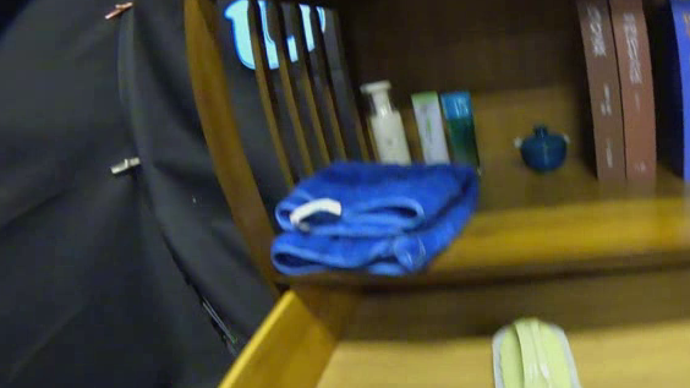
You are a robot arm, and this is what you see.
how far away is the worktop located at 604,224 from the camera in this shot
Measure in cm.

31 centimeters.

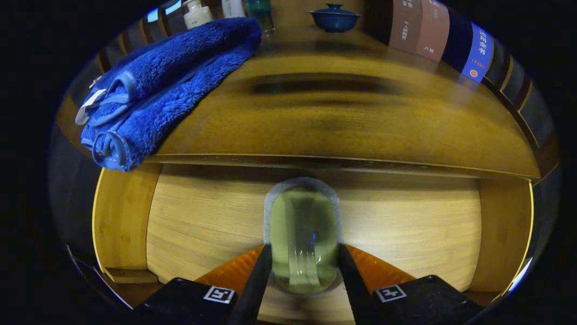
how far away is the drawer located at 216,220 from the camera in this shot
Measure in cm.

19 centimeters.

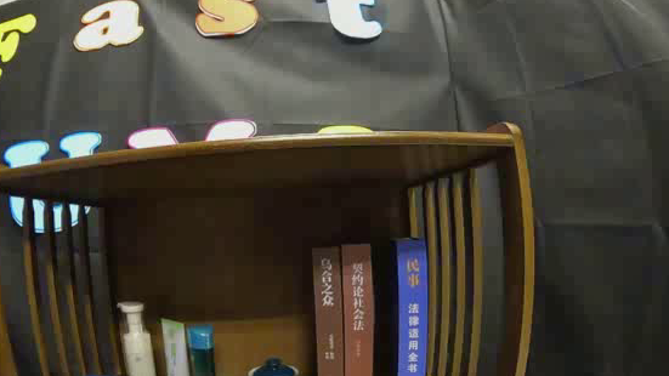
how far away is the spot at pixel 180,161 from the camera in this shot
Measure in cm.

36 centimeters.

